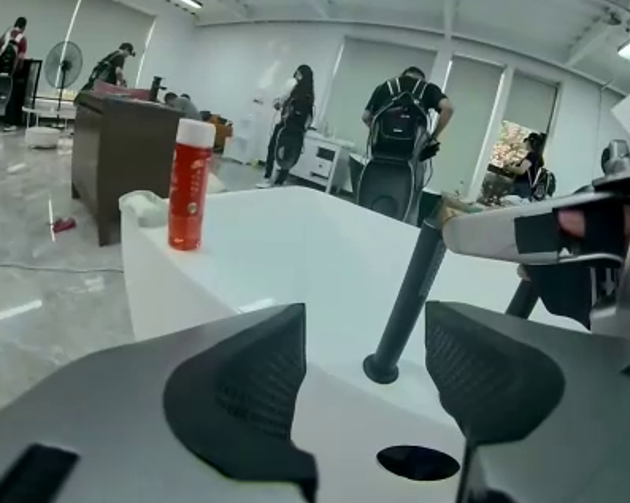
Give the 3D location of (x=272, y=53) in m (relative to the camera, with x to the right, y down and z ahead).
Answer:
(-1.065, -3.850, 3.833)

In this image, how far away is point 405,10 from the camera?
7.622 ft

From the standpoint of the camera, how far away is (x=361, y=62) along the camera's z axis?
3296 millimetres

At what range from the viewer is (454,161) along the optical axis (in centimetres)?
317.1

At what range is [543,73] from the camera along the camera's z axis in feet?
6.276

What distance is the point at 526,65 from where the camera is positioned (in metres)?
2.004

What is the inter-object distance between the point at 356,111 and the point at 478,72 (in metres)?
2.202

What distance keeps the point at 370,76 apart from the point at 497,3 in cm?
233.1

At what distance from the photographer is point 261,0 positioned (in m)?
3.117

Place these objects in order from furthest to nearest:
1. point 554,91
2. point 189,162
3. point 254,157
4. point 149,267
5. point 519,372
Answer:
point 254,157 → point 554,91 → point 149,267 → point 189,162 → point 519,372

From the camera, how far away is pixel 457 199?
2626 mm

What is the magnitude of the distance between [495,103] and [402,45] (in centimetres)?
189.2

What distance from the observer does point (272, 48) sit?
3797mm

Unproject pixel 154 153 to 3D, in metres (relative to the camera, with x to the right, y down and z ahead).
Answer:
(-0.995, -0.530, 1.299)

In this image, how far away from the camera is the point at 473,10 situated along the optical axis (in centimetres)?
170.1

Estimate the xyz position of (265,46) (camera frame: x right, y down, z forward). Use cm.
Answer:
(-123.2, -403.7, 383.9)

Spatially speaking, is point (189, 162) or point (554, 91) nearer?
point (189, 162)

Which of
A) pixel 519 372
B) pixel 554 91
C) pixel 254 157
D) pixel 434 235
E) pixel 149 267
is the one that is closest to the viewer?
pixel 519 372

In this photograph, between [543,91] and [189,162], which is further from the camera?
[543,91]

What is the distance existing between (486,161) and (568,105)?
169.5cm

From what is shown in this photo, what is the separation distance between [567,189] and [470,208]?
6.695 feet

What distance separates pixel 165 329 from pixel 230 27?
6435 millimetres

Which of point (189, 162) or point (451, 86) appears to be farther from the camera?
point (451, 86)
